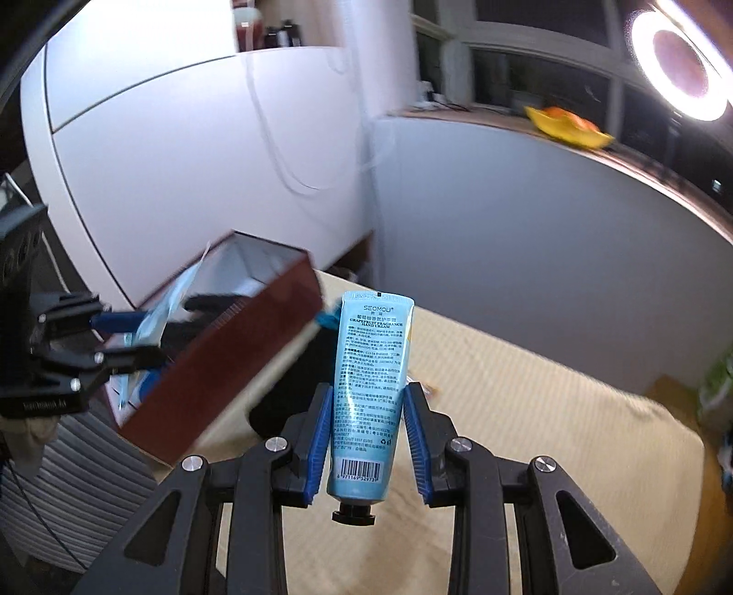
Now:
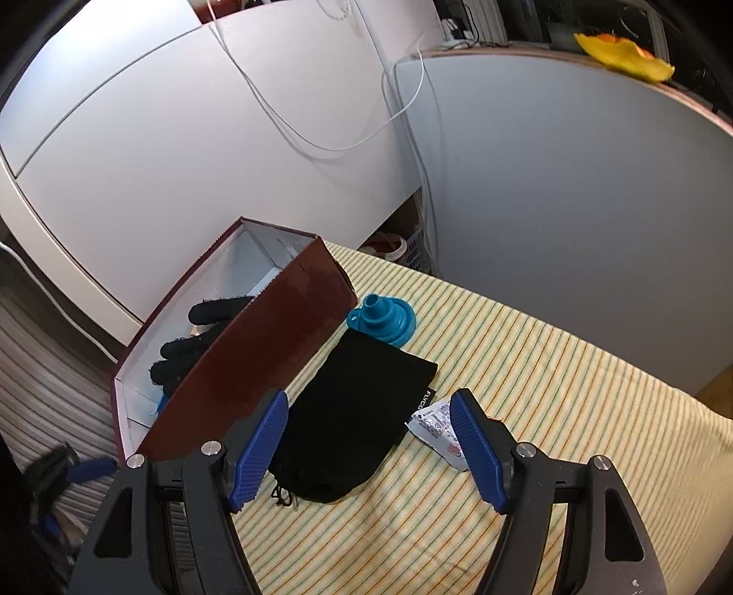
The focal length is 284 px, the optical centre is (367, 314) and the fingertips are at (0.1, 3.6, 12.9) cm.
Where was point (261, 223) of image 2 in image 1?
[253, 237]
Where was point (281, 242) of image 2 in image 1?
[268, 255]
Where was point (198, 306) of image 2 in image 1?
[193, 298]
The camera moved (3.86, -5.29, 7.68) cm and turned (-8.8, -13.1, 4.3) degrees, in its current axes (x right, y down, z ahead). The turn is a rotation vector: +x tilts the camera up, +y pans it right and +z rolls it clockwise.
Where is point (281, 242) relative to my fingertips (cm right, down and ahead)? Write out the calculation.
Same point in image 1: (268, 255)
Lens distortion: small
Without the rotation = (268, 255) rotated by (8.8, 13.1, -4.3) degrees = (328, 217)
Shift in x = 328 - 281 = 47 px
Pixels from centre = 328 - 367 = -39 px
Depth = (focal length · move right - pixels from centre · move ahead) / shift = (284 · 3.86 - (-39) · 7.68) / 47 = (1096.24 - (-299.52)) / 47 = 1395.76 / 47 = 29.7 cm
Right of the camera ≈ -9.5 cm
Down from the camera ≈ -8.0 cm
From the fingertips = (right, down, depth) - fingertips = (-9.5, -8.0, 29.7) - (0.1, 3.6, 12.9) = (-9.6, -11.6, 16.8) cm
Would closing now pinch that exact spot? no
